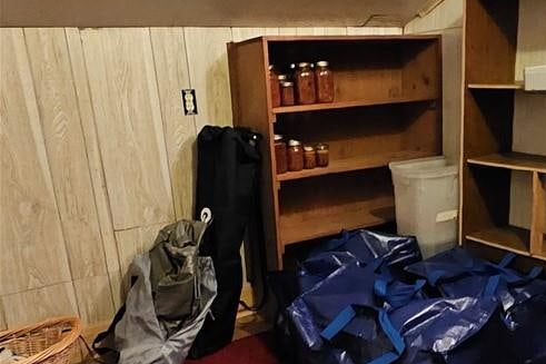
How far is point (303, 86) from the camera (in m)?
2.705
